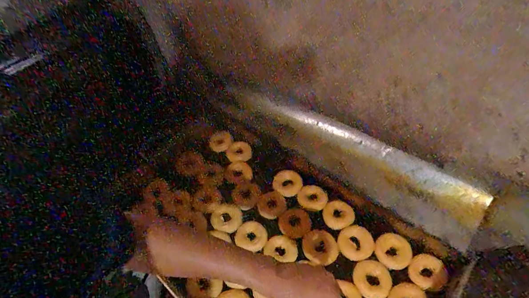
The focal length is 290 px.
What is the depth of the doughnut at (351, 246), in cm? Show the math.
Edges: (337, 243), (374, 243)
Real size: about 10.0 cm
Size in the image = 374 - 337 = 37 px
Distance from the camera = focal length * real size / size in the image = 290 * 10.0 / 37 = 78.4 cm
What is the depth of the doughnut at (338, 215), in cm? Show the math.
Edges: (322, 215), (355, 215)
Real size: about 9.3 cm
Size in the image = 355 - 322 = 33 px
Distance from the camera = focal length * real size / size in the image = 290 * 9.3 / 33 = 81.7 cm
